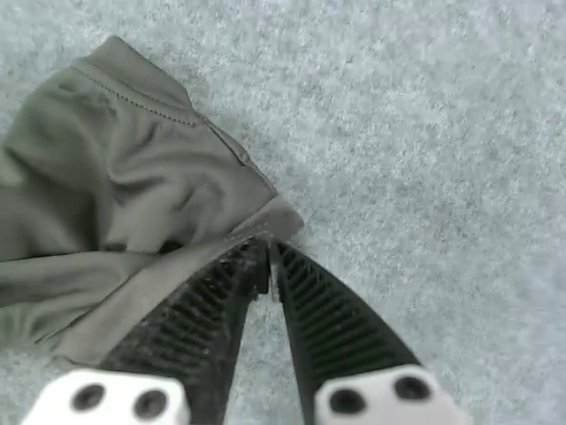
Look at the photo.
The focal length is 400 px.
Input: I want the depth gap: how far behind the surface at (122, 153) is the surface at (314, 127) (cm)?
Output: Roughly 3.5 centimetres.
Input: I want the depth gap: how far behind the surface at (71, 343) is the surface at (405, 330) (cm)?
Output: Roughly 5.2 centimetres.
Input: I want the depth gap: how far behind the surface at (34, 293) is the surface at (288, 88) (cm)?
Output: Roughly 3.2 centimetres.
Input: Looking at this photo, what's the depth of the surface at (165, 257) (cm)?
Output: Roughly 22.1 centimetres.
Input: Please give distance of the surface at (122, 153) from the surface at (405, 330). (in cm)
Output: Roughly 20.6 centimetres.
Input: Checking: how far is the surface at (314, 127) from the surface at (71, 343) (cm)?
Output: Roughly 18.2 centimetres.
